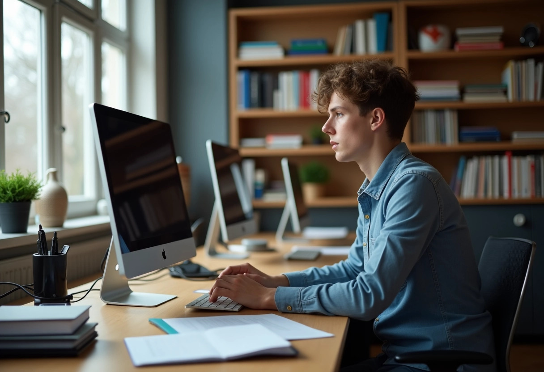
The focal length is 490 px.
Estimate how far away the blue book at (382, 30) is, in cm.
363.1
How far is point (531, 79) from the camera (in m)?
3.52
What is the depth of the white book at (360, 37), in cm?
367.4
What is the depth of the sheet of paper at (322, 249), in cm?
266.6
